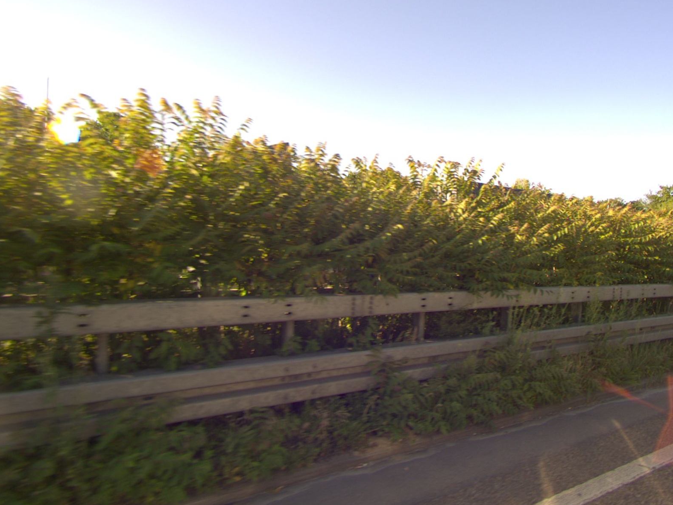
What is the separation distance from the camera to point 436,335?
410cm

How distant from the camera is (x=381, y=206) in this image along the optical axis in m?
4.49

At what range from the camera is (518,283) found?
495 cm

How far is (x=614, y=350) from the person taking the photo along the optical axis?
4791 millimetres

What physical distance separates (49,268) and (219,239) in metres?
1.05

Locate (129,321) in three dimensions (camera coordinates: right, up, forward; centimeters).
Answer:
(-131, -42, 274)

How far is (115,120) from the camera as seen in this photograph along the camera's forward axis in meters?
3.56

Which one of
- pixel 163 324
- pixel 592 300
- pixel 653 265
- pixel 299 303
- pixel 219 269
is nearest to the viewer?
pixel 163 324

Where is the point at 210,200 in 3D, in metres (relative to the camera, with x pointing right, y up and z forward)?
(-1.00, 0.40, 3.42)

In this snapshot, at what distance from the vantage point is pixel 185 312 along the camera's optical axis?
114 inches

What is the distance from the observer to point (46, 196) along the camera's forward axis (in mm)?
2785

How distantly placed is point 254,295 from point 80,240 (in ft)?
3.80

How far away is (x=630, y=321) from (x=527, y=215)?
72.4 inches

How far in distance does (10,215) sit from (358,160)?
139 inches

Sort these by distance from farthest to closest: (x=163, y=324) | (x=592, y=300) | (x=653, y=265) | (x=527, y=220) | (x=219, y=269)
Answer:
(x=653, y=265) → (x=527, y=220) → (x=592, y=300) → (x=219, y=269) → (x=163, y=324)

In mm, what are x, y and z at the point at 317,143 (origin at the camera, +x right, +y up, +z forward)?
(-192, 1114, 4492)

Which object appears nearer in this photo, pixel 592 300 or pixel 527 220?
pixel 592 300

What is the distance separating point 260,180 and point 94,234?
1.23 meters

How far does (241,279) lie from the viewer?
327 centimetres

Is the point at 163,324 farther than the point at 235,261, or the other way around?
the point at 235,261

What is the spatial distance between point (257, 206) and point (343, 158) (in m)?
1.91

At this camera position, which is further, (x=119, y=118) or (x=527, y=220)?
(x=527, y=220)

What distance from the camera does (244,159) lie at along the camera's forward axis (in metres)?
3.56
